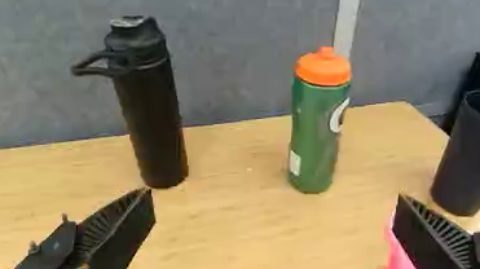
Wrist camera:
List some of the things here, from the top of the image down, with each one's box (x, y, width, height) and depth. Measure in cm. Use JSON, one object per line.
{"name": "black water bottle", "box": [71, 17, 117, 171], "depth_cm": 35.2}
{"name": "green squeeze bottle", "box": [289, 47, 63, 146], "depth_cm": 37.3}

